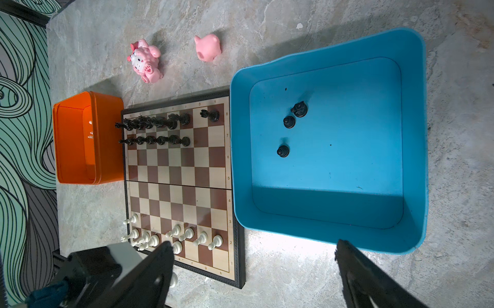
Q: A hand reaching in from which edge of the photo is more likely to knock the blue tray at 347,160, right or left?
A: right
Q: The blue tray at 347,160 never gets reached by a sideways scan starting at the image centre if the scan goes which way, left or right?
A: left
